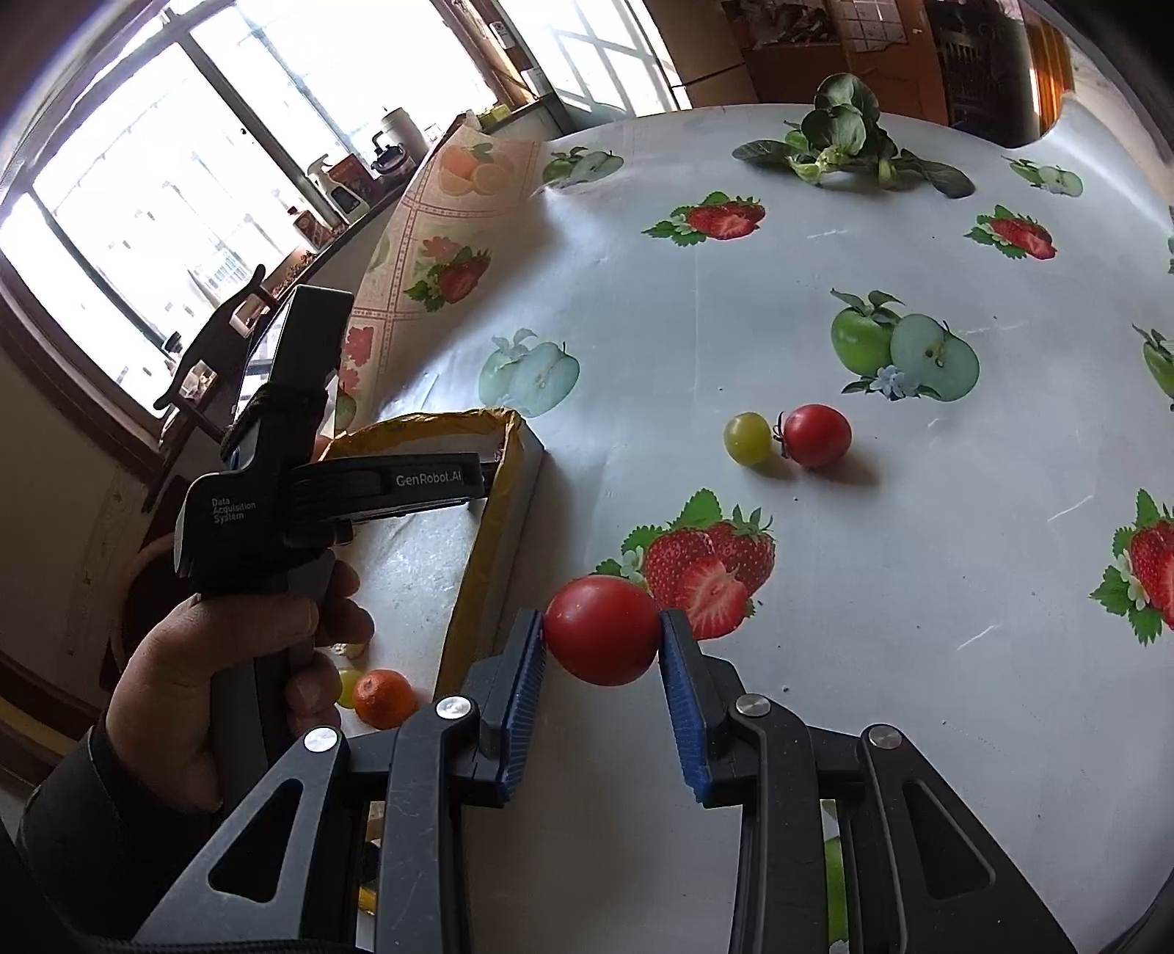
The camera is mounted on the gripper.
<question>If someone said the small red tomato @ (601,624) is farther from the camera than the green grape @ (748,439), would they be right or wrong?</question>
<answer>wrong</answer>
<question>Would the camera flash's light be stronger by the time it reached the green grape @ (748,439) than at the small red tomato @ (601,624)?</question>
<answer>no</answer>
